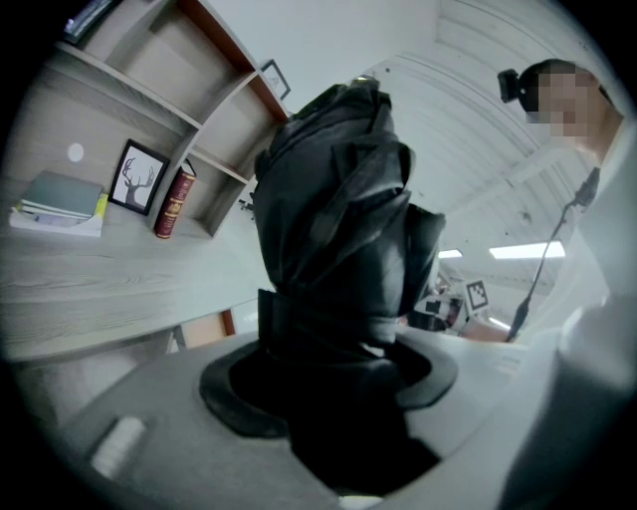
Which is closer to the camera if you compare pixel (203, 324) and pixel (376, 284)? Format: JSON -> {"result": "pixel (376, 284)"}
Please determine how far apart pixel (395, 250) and pixel (324, 228) are. Give it in cm. A rough figure will do. Format: JSON -> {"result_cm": 4}
How much farther from the camera is pixel (193, 256) than the folded umbrella near (334, 220)? Give it in cm. A rough figure will do. Format: JSON -> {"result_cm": 34}
For this image, determine the depth of pixel (324, 228). Give it in cm. A rough figure will do. Format: JSON -> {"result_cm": 7}
Give me the depth of pixel (395, 250). Give it in cm. A rough figure will do. Format: JSON -> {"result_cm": 8}
Report the depth value at pixel (392, 184). Give it in cm. A rough figure will do. Format: JSON -> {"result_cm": 7}
